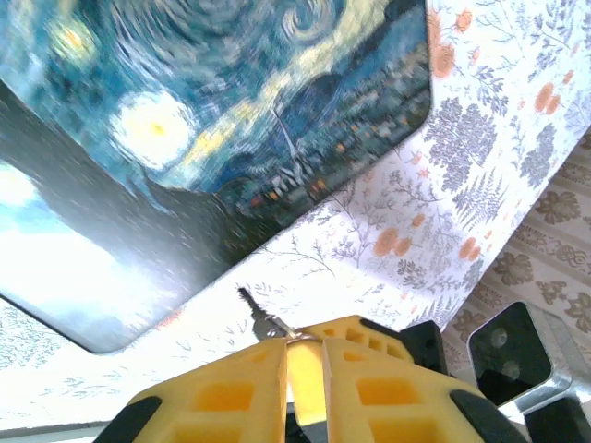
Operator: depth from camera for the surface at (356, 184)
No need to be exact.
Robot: 14 inches.
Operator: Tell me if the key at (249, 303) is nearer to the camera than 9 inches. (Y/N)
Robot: N.
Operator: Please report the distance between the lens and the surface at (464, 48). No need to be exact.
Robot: 14 inches.
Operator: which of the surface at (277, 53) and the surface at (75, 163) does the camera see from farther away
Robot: The surface at (277, 53).
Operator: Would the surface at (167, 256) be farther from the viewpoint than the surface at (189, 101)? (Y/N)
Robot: Y.
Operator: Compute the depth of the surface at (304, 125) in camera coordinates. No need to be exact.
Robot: 7 inches.
